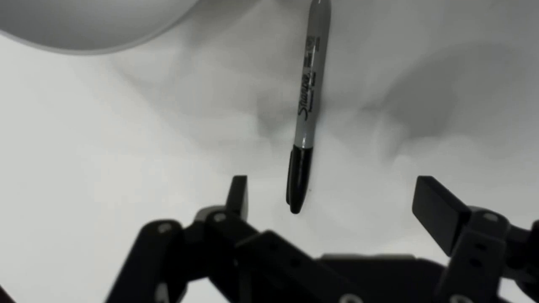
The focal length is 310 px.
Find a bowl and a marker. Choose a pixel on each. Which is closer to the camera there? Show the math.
Bowl: pixel (92, 42), depth: about 14.5 cm
Marker: pixel (309, 93), depth: about 18.4 cm
Comparison: 14.5 < 18.4
Closer: bowl
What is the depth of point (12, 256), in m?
0.30
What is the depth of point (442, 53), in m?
0.17
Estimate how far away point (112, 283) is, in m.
0.29
